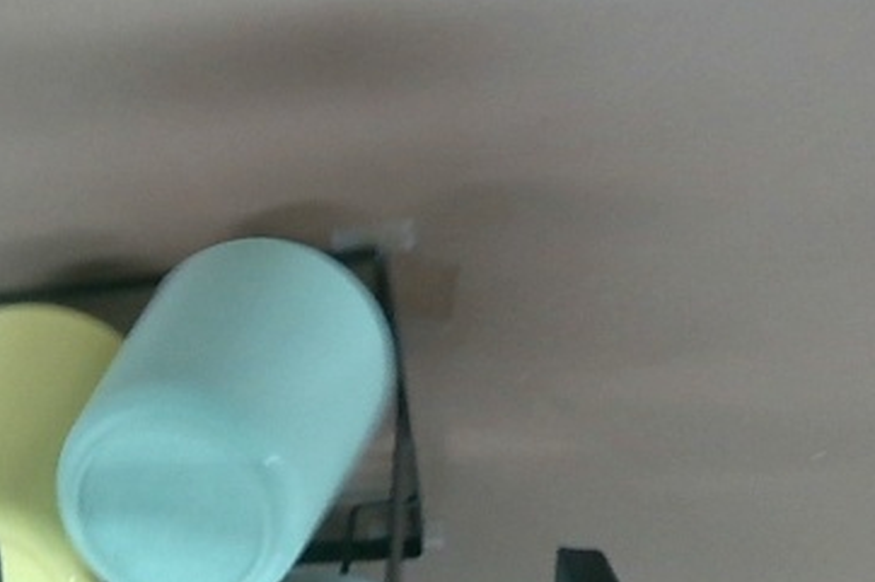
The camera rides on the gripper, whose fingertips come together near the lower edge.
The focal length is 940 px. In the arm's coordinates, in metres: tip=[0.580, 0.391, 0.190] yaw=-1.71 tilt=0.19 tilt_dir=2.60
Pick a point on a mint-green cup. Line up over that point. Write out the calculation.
Mint-green cup: at (223, 423)
Where the gripper would land: (319, 410)
Error right in the image ≈ -0.018 m
Error up in the image ≈ 0.007 m
Image right, in the arm's axes = (cos(yaw), sin(yaw)) = (cos(-1.71), sin(-1.71)) = (-0.139, -0.990)
Image up, in the arm's axes = (-sin(yaw), cos(yaw)) = (0.990, -0.139)
Move = error right * image right + error up * image up = -0.018 * (-0.139, -0.990) + 0.007 * (0.990, -0.139) = (0.009, 0.017) m
Goal = tip + move = (0.580, 0.391) + (0.009, 0.017) = (0.589, 0.408) m
Length of the move = sqrt(0.009^2 + 0.017^2) = 0.019 m
Lined up before moving (within 0.02 m)? 0.019 < 0.02, so yes
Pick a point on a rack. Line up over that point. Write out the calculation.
Rack: at (404, 467)
Where the gripper would land: (319, 410)
Error right in the image ≈ 0.020 m
Error up in the image ≈ -0.087 m
Image right, in the arm's axes = (cos(yaw), sin(yaw)) = (cos(-1.71), sin(-1.71)) = (-0.139, -0.990)
Image up, in the arm's axes = (-sin(yaw), cos(yaw)) = (0.990, -0.139)
Move = error right * image right + error up * image up = 0.020 * (-0.139, -0.990) + (-0.087) * (0.990, -0.139) = (-0.089, -0.008) m
Goal = tip + move = (0.580, 0.391) + (-0.089, -0.008) = (0.491, 0.383) m
Length of the move = sqrt((-0.089)^2 + (-0.008)^2) = 0.089 m
Lined up before moving (within 0.02 m)? 0.089 >= 0.02, so no
